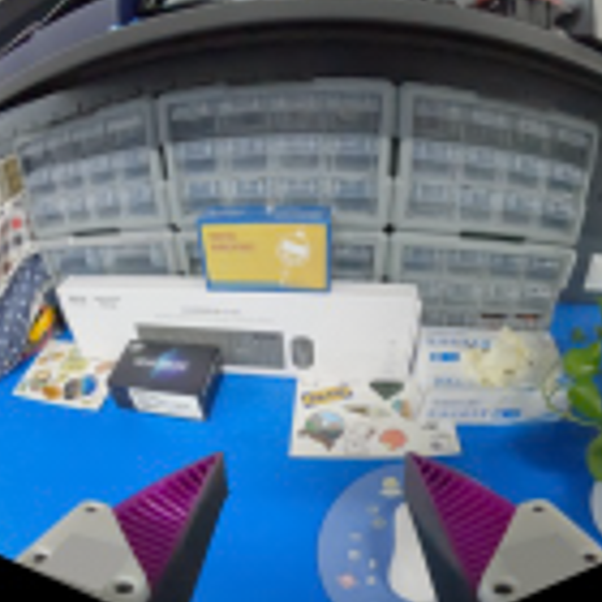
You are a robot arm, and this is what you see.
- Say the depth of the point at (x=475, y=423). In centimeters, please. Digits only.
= 42.9
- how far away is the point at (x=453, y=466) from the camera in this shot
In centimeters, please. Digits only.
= 38.4
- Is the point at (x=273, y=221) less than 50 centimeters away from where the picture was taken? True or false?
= true
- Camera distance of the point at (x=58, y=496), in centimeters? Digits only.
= 34.7
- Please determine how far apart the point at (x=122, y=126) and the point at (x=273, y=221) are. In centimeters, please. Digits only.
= 24.9
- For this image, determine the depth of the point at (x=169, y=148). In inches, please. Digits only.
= 16.8
